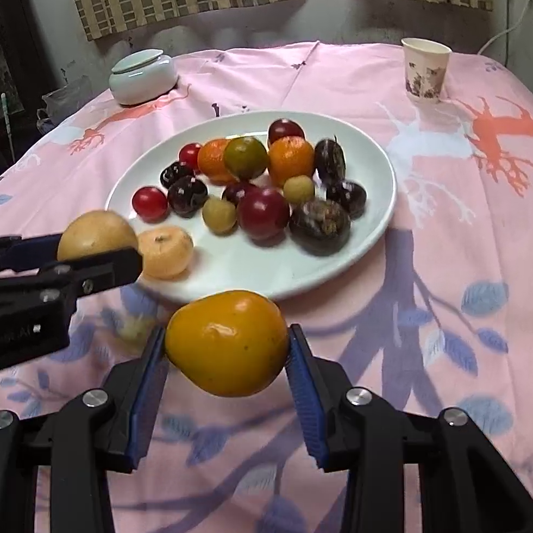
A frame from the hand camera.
A curtain is lowered over the photo from its top edge. Which of the yellow-brown oval fruit seen at (228, 339) or the tan fruit seen at (98, 231) gets covered first?
the tan fruit
Scanning the image from right to left, is the tan fruit seen at (98, 231) passed before the yellow-brown oval fruit seen at (228, 339)?
no
If the photo is rotated 90 degrees clockwise, which ends up farther left: the yellow-brown oval fruit seen at (228, 339) or the tan fruit seen at (98, 231)?
the yellow-brown oval fruit
Which direction, right or left, would you tug the tan fruit seen at (98, 231) to get it nearer the middle of the image?
right
If the camera fired its flash, would the yellow-brown oval fruit seen at (228, 339) catch less of that light than the tan fruit seen at (98, 231)?
no
